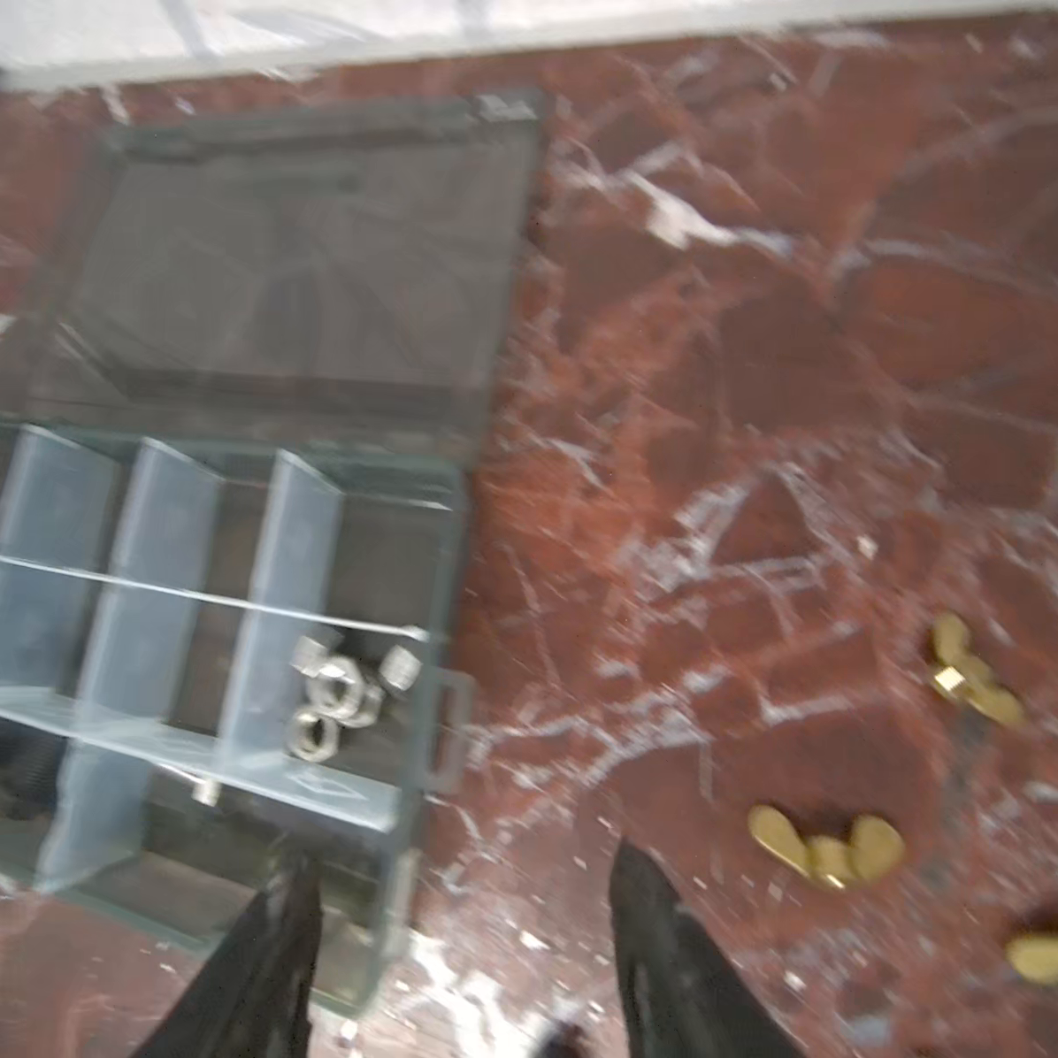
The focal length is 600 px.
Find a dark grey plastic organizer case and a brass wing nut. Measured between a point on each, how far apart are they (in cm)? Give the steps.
Dark grey plastic organizer case: at (199, 492), depth ≈ 31.2 cm
Brass wing nut: at (842, 864), depth ≈ 21.4 cm
Offset in the image plane ≈ 30.2 cm
Depth offset = 31.2 − 21.4 = 9.8 cm
Distance = √(offset in the image plane² + depth offset²) = √(30.2² + 9.8²) = 31.8 cm
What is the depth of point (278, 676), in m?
0.264
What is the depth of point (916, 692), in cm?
23.0
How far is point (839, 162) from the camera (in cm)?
27.5
